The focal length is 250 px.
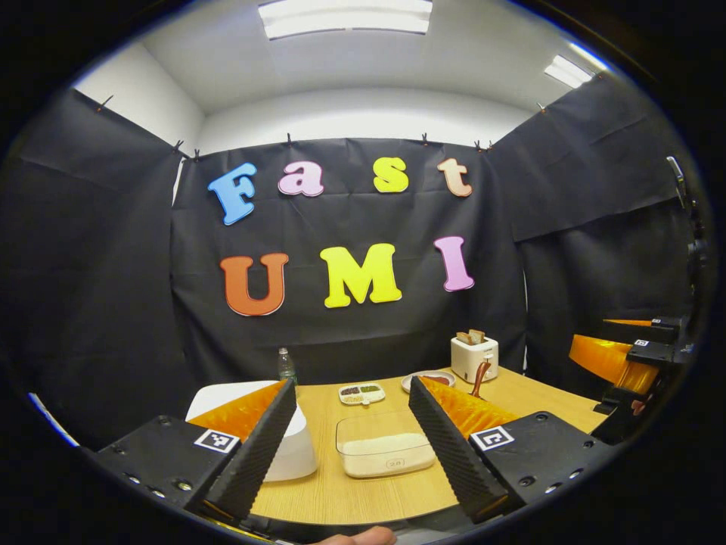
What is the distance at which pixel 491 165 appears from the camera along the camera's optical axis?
1.094 m

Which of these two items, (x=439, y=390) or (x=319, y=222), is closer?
(x=439, y=390)

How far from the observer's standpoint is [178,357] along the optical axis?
2.428 feet

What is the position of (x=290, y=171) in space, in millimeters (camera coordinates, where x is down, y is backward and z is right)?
(-554, -1032, -345)

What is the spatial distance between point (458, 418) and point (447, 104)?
8.198ft

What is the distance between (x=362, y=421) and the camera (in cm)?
53.0

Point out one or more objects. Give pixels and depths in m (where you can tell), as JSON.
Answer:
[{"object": "worktop", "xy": [330, 492]}, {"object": "cooker", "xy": [288, 446], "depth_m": 0.255}]

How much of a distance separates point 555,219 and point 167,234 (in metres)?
1.748

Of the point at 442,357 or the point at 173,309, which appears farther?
the point at 442,357

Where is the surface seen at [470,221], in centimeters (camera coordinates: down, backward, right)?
(-28.0, -105.7, 51.9)

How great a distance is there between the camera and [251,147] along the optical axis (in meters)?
1.015

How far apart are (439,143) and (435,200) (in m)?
0.435

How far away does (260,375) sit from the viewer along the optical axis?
86.1 centimetres

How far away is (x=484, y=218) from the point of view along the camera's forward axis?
42.25 inches

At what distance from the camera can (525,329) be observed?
97.5cm

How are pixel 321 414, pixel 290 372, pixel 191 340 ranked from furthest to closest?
1. pixel 191 340
2. pixel 290 372
3. pixel 321 414

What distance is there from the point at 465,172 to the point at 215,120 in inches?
78.50

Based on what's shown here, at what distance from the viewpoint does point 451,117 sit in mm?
1572
